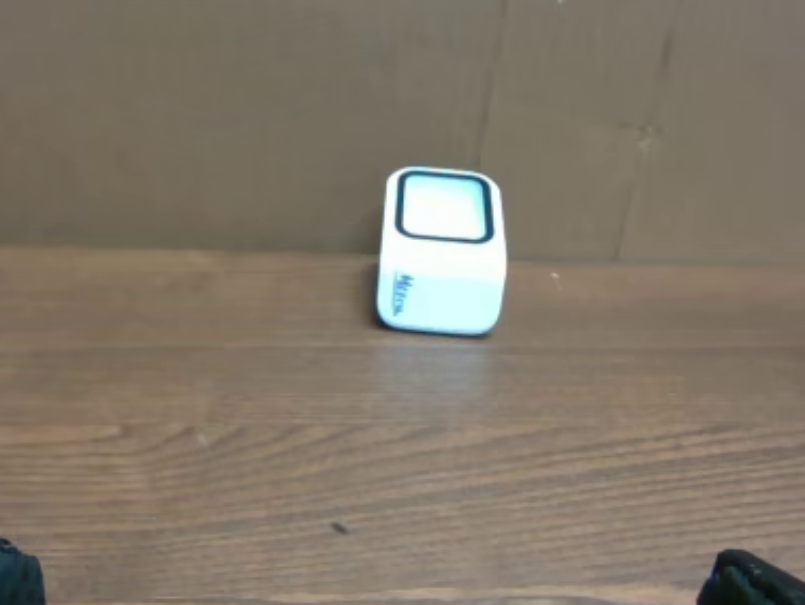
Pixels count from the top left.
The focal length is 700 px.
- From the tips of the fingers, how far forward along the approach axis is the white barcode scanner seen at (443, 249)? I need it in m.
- 0.400 metres
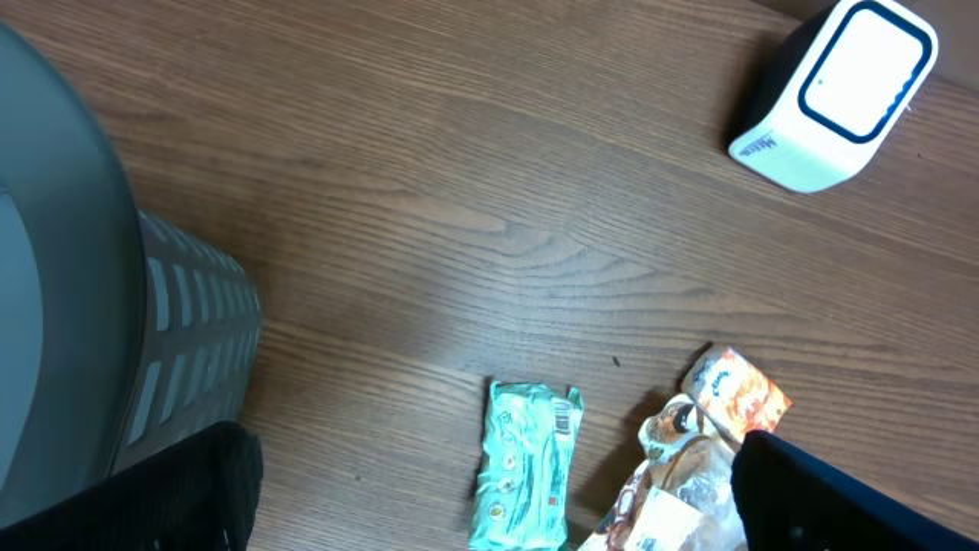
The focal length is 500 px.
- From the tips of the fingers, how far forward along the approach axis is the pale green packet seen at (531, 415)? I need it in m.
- 0.215 metres
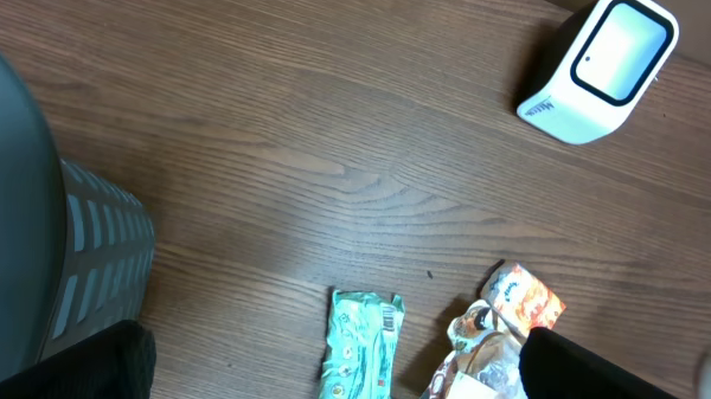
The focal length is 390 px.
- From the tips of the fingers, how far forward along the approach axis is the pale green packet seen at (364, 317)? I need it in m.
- 0.214 metres
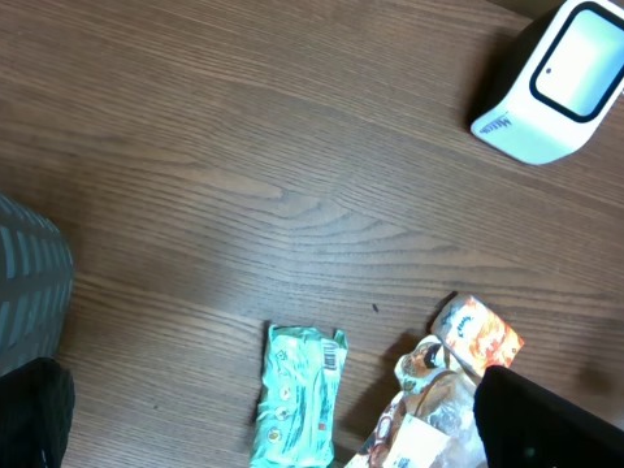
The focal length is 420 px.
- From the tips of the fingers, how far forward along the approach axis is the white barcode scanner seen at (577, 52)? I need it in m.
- 0.321 metres
